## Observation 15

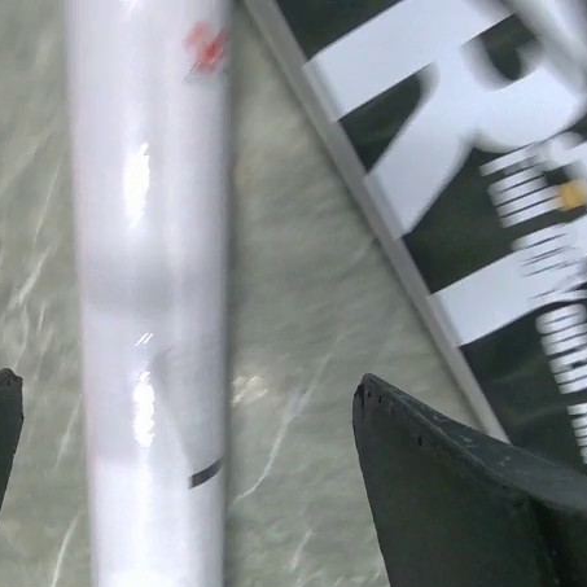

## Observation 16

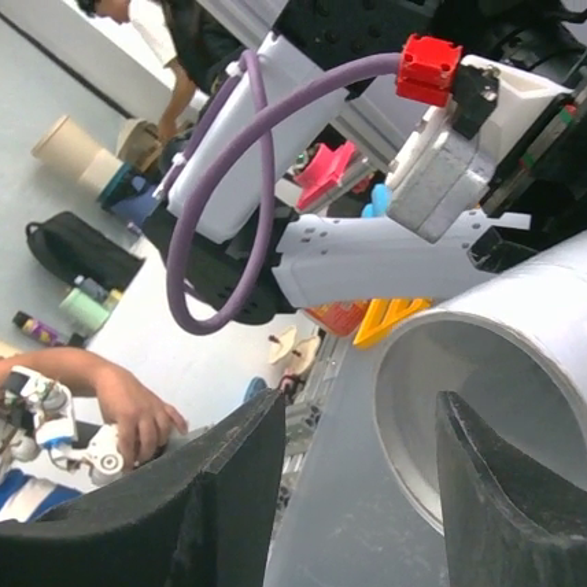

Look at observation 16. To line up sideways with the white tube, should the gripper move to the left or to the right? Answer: right
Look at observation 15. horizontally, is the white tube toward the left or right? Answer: left
